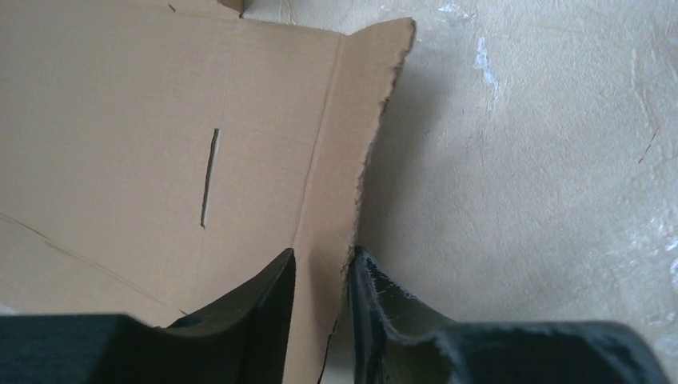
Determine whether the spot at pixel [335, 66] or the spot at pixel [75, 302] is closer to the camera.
The spot at pixel [335, 66].
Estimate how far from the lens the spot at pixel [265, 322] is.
8.9 centimeters.
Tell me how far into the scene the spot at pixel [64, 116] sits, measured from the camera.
25.1 centimeters.
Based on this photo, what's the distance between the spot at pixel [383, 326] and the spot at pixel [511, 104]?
11.2 centimeters.
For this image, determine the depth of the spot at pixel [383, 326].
7.3 centimeters.
